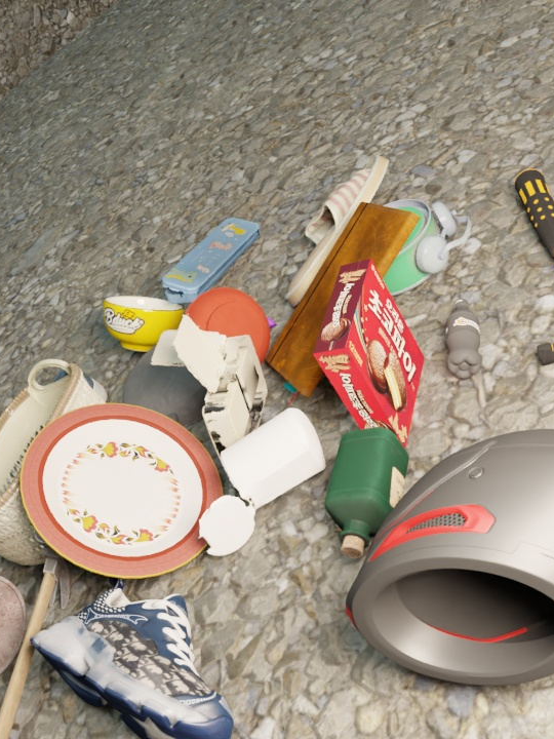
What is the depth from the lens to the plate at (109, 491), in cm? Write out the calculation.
Edges: (20, 489), (223, 489)
Real size across the line of sight ≈ 22.9 cm
Apparent size = 223 - 20 = 203 px
Focal length ≈ 940 px
Distance = focal length × real size / apparent size = 940 × 22.9 / 203 = 106.0 cm
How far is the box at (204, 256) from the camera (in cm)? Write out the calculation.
Edges: (166, 299), (250, 221)
Real size across the line of sight ≈ 17.1 cm
Apparent size = √((250 - 166)² + (299 - 221)²) = 115 px
Distance = focal length × real size / apparent size = 940 × 17.1 / 115 = 139.8 cm
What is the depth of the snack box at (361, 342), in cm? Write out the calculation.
Edges: (333, 289), (410, 429)
Real size across the line of sight ≈ 16.9 cm
Apparent size = √((410 - 333)² + (429 - 289)²) = 160 px
Distance = focal length × real size / apparent size = 940 × 16.9 / 160 = 99.3 cm
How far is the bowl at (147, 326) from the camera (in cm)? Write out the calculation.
Edges: (103, 315), (183, 315)
Real size across the line of sight ≈ 11.5 cm
Apparent size = 183 - 103 = 80 px
Distance = focal length × real size / apparent size = 940 × 11.5 / 80 = 135.1 cm
